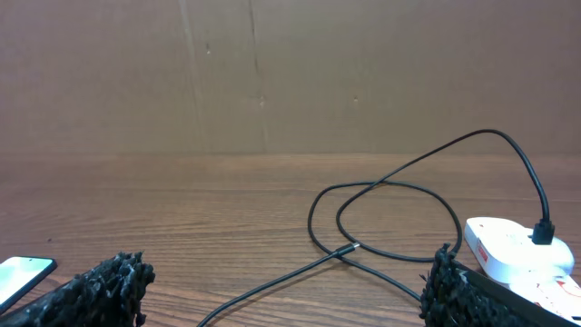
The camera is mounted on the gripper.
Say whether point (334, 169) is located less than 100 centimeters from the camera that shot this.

yep

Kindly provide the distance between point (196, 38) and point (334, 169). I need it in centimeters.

38.2 centimeters

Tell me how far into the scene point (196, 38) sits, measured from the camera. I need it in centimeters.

59.4 centimeters

